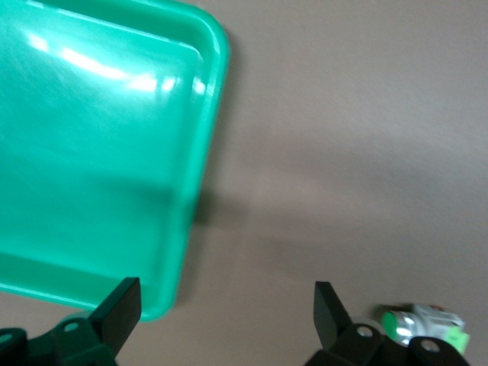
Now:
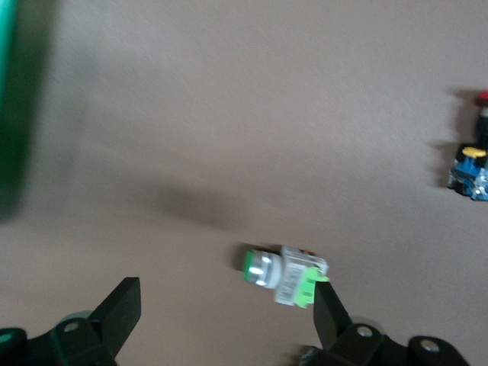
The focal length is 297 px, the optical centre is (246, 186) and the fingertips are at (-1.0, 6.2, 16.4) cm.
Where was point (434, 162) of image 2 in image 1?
out of view
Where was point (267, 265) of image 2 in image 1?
[411, 326]
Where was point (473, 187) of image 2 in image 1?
out of view
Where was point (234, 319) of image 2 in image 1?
out of view
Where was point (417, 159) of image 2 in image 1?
out of view
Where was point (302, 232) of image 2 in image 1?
[431, 290]
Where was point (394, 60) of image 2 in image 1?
out of view
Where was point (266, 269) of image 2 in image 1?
[412, 330]
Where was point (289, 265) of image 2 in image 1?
[432, 326]
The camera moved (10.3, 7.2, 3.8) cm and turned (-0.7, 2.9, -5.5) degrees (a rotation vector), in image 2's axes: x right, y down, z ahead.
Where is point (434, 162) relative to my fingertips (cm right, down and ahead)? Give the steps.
Match in image 1: out of view, so can't triangulate
Estimated depth ≈ 23.4 cm
Right of the camera ≈ 15.0 cm
Down from the camera ≈ -1.9 cm
From the fingertips = (right, down, depth) - fingertips = (15.0, -1.9, 23.4) - (-1.0, 6.2, 16.4) = (16.0, -8.1, 7.0) cm
Between the fingers? no
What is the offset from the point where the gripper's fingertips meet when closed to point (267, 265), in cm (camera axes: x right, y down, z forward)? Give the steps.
Match in image 1: (411, 326)
Lens distortion: small
Without the rotation = (411, 326) rotated by (0.7, -2.9, 5.5) degrees = (378, 332)
Disparity in x = 378 - 267 = 111 px
Pixels from centre = 378 - 246 = 132 px
Depth = (focal length * move right - pixels from centre * move ahead) / disparity = (297 * 10.3 - 132 * 3.8) / 111 = (3059.1 - 501.6) / 111 = 2557.5 / 111 = 23.0 cm
Right of the camera = (x - centre x) * depth / focal length = (267 - 246) * 23.0 / 297 = 1.6 cm
Down from the camera = (y - centre y) * depth / focal length = (265 - 186) * 23.0 / 297 = 6.1 cm
From the fingertips = (right, down, depth) - fingertips = (1.6, 6.1, 23.0) - (-1.0, 6.2, 16.4) = (2.6, -0.1, 6.6) cm
Between the fingers? no
